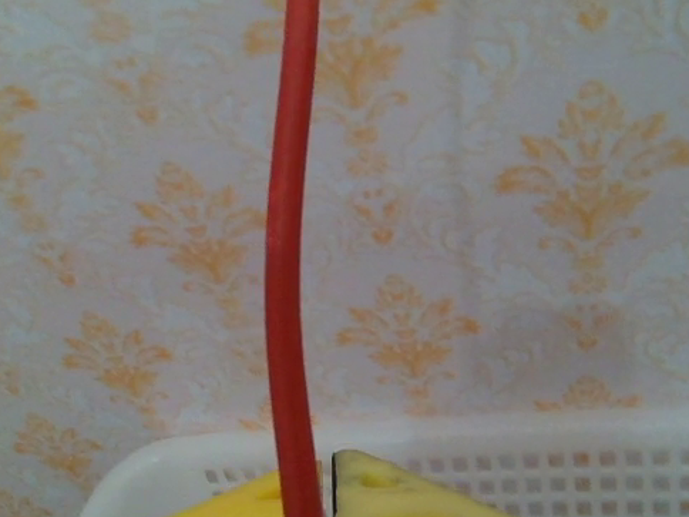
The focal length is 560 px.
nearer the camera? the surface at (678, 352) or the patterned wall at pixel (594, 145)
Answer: the patterned wall at pixel (594, 145)
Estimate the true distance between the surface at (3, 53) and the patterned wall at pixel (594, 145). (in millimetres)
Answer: 198 millimetres
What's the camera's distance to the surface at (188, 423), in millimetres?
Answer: 288 millimetres
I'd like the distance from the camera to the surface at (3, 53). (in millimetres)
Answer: 187 millimetres
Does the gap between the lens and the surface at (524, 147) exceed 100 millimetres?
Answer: yes
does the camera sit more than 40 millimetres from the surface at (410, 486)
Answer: yes
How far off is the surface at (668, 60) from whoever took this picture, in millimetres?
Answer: 164 millimetres
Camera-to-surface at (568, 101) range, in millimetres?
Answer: 174 millimetres
